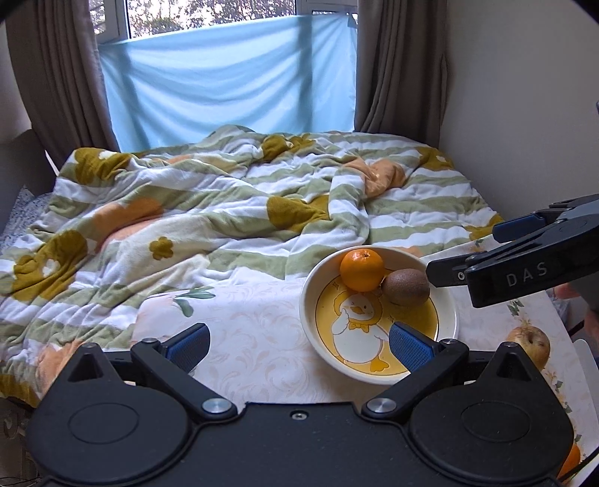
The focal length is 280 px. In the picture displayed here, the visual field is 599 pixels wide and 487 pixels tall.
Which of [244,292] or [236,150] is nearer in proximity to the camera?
[244,292]

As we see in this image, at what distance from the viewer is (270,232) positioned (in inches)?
28.02

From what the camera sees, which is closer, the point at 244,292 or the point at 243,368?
the point at 243,368

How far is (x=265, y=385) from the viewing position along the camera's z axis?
0.915 feet

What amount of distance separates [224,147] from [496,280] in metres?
1.10

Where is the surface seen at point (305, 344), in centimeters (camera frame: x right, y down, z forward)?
(0.7, 9.5, 31.4)

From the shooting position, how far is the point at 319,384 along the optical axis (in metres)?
0.28

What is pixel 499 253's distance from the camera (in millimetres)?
119

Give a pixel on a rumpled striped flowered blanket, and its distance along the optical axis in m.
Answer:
(225,209), 0.725 m

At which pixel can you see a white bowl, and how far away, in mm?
(447, 322), 300 mm

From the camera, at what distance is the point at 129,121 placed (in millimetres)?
1130

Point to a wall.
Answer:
(523, 93)

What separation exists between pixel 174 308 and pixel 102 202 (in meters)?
0.67

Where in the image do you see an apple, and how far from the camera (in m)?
[530, 344], 0.232 m

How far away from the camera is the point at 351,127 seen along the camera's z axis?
1.41m

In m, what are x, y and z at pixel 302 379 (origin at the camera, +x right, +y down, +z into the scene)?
(0.003, 0.127, 0.284)

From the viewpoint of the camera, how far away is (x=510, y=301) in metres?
0.34

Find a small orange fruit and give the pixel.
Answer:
(569, 459)

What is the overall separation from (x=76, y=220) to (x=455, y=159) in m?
1.56

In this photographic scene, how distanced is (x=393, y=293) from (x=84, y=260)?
0.84 meters

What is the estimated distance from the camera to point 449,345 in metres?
0.09

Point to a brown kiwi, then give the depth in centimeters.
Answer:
[406, 287], 31.7 centimeters

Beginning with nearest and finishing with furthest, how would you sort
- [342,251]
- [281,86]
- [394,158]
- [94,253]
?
1. [342,251]
2. [94,253]
3. [394,158]
4. [281,86]
